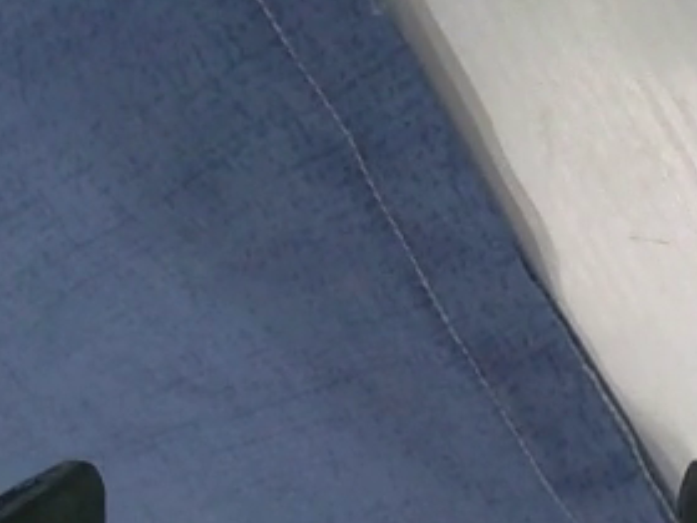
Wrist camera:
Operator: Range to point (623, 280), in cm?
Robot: 19.9 cm or so.
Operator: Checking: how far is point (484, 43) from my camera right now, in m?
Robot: That's 0.184 m.
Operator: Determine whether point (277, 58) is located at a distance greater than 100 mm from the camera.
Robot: yes
